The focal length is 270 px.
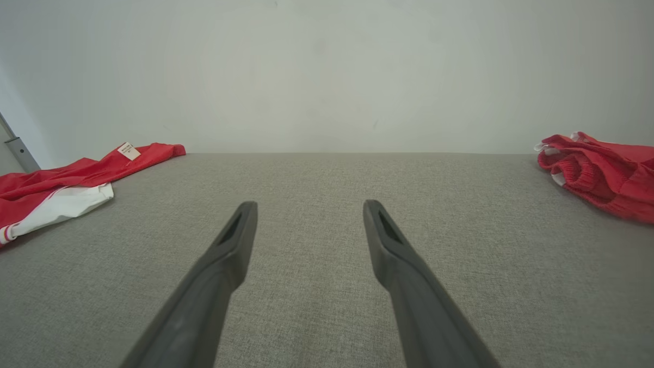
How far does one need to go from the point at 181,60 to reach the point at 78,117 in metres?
0.450

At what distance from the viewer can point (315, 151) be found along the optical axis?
1.995 ft

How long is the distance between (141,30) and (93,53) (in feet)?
0.590

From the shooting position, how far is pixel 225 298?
77 mm

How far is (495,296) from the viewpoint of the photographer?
0.185 meters

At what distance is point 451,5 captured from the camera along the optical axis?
41.8 cm

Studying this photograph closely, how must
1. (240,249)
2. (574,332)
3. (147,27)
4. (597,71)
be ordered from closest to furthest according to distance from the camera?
(240,249)
(574,332)
(597,71)
(147,27)

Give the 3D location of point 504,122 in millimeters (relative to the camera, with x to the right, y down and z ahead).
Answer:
(323, -113, 485)

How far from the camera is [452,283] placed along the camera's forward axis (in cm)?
19.6

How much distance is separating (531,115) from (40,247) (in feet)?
2.449

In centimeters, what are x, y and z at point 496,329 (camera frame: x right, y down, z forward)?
(10.6, 9.1, 16.7)

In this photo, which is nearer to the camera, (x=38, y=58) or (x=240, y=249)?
(x=240, y=249)

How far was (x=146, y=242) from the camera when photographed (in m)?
0.268

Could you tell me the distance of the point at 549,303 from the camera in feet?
0.580

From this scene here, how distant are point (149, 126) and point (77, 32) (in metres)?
0.277

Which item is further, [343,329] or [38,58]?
[38,58]

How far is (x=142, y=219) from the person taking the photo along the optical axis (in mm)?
302

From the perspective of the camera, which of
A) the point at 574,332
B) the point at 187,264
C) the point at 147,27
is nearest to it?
the point at 574,332

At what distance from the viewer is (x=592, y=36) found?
391mm

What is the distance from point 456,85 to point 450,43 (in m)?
0.071

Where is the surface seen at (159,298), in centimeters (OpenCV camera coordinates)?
(-13.7, 9.4, 21.2)

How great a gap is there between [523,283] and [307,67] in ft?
1.580
